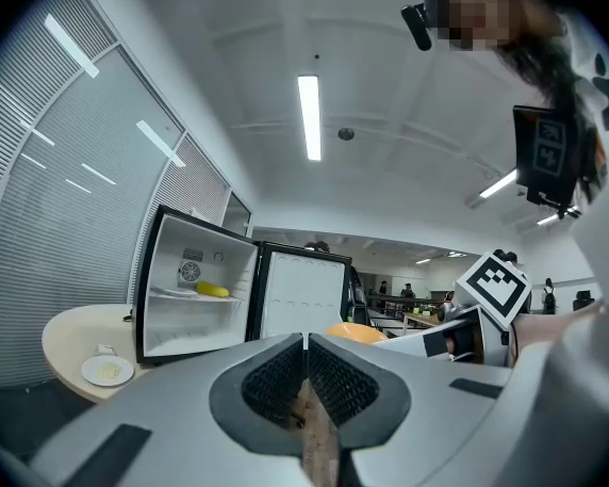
Prompt: Camera distance of the spot at pixel (405, 329)?
Response: 2.21 meters

Prompt: is the spot at pixel (420, 221) closer than 5 meters to the camera
Response: yes

Prompt: Which one is more in the foreground, the spot at pixel (417, 320) or the spot at pixel (272, 197)?
Response: the spot at pixel (417, 320)

Prompt: depth from camera for the spot at pixel (341, 257)
Response: 0.72 meters

Prompt: In three-dimensional space, how far apart are the spot at pixel (420, 221) and the spot at pixel (199, 206)?
Response: 3.80 meters

Prompt: More than 6.2 meters between the camera and the spot at pixel (260, 192)?
Response: no

Prompt: Estimate the distance that separates the spot at pixel (341, 257) and the spot at pixel (417, 320).
Response: 2.01 meters

Prompt: how far the spot at pixel (405, 329) from the spot at pixel (260, 192)
Response: 3.78 meters

